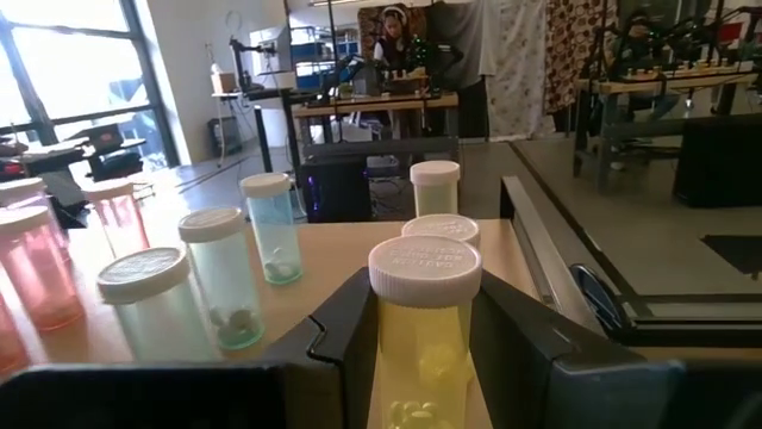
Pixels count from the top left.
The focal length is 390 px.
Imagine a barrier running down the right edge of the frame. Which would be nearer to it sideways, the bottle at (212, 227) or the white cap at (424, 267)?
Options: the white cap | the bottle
the white cap

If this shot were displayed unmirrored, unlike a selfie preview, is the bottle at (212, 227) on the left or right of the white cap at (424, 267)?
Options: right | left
left

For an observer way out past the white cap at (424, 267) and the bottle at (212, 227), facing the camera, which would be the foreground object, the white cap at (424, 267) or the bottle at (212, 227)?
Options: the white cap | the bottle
the bottle

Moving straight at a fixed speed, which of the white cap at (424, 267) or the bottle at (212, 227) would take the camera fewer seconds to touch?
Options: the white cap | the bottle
the white cap

